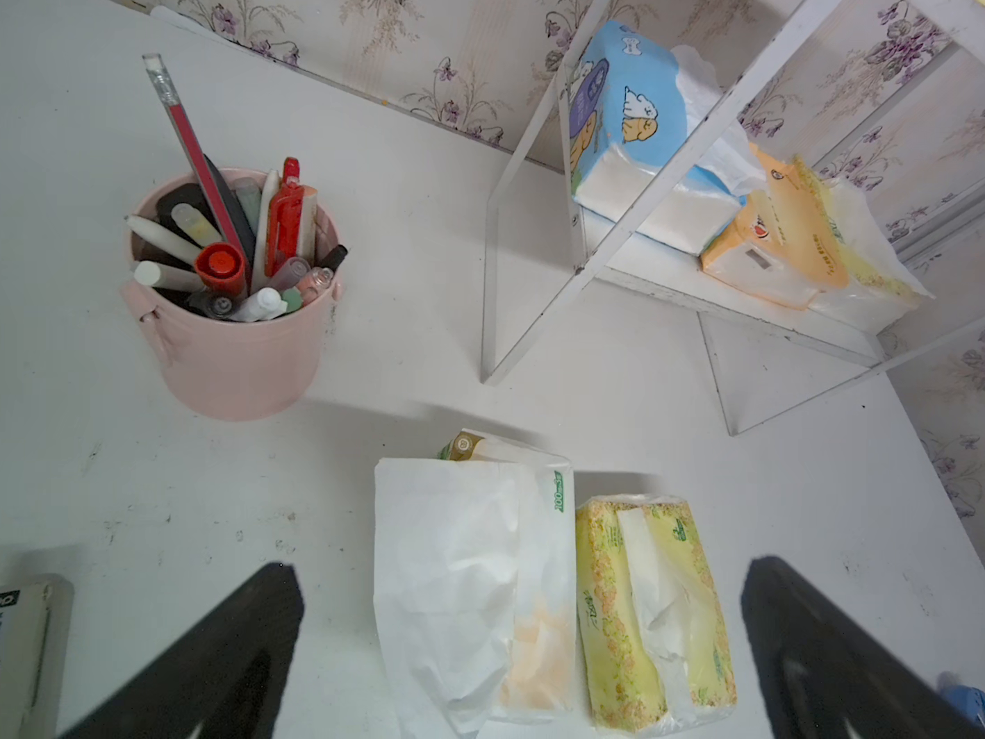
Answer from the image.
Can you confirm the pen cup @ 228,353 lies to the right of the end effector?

No

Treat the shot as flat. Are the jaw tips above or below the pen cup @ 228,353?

Below

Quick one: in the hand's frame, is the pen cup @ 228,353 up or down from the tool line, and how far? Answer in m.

Down: 0.031 metres

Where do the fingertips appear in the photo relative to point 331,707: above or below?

Above

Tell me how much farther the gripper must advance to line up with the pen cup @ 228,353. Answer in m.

About 0.136 metres

